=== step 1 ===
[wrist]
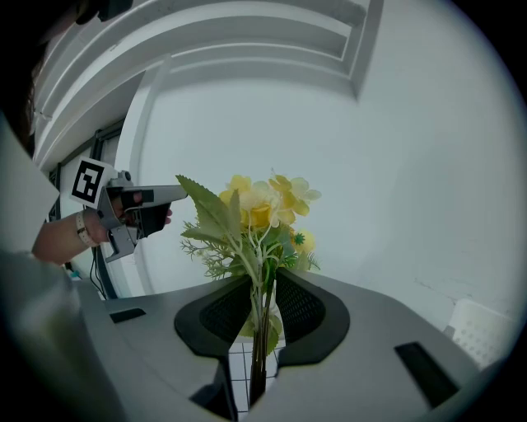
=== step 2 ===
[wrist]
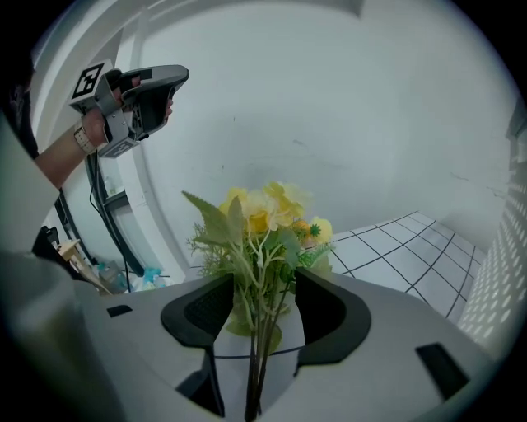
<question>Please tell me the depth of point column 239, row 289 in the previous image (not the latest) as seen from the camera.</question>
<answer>8.0cm</answer>
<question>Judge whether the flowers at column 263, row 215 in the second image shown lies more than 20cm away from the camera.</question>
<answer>no</answer>
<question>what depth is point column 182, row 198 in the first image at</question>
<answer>19.5cm</answer>
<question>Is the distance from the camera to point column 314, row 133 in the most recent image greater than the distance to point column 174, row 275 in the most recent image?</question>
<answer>no</answer>
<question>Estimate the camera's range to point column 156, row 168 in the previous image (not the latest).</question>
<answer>36.3cm</answer>
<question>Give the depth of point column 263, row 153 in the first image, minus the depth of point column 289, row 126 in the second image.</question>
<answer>6.3cm</answer>
